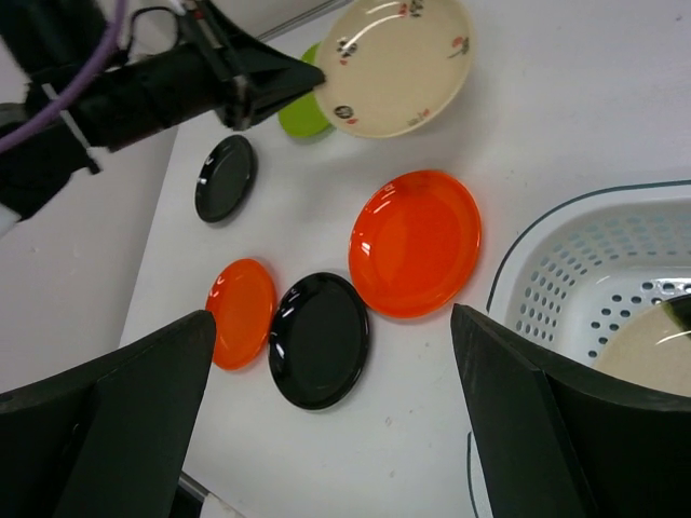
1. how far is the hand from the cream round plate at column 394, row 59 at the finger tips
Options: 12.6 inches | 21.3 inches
12.6 inches
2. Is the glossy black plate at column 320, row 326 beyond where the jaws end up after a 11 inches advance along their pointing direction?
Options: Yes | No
No
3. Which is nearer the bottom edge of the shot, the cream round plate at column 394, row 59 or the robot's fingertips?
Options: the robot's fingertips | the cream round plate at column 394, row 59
the robot's fingertips
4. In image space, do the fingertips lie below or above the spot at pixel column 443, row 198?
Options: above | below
below
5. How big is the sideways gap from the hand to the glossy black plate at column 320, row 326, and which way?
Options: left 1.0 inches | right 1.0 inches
left 1.0 inches
